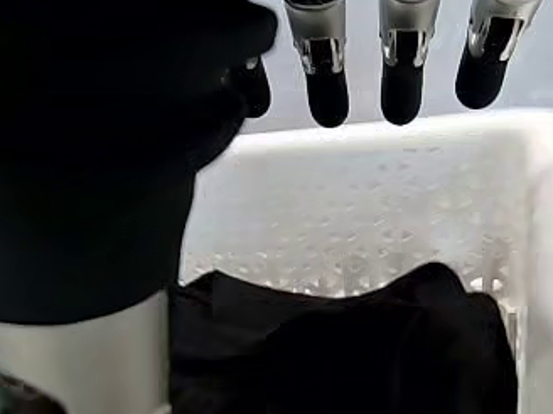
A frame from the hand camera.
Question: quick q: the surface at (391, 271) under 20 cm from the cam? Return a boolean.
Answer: false

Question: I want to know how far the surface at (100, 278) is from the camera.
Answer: The camera is 6.3 cm from the surface at (100, 278).

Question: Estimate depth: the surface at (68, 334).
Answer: The surface at (68, 334) sits about 6.7 cm away.

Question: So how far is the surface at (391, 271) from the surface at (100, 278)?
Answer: About 21.5 cm, straight-line.

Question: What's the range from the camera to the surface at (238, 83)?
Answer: The camera is 11.5 cm from the surface at (238, 83).

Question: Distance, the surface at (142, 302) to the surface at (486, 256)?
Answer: ~20.8 cm

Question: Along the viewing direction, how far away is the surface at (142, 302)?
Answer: It's 6.9 cm away.

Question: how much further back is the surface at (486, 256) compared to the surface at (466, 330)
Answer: Roughly 8.0 cm.

